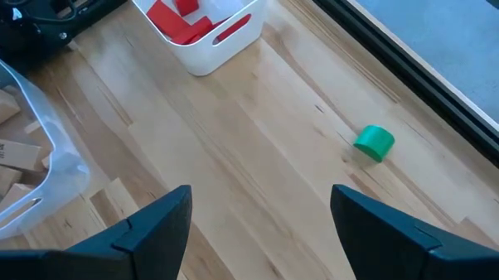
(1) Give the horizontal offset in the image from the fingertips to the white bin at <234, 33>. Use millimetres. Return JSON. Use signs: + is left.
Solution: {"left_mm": 18}
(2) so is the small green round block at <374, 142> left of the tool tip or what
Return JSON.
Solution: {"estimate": false}
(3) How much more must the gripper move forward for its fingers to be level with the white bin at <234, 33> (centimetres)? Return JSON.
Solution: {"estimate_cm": 25.9}
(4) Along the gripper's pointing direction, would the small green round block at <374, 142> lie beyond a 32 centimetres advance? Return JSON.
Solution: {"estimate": false}
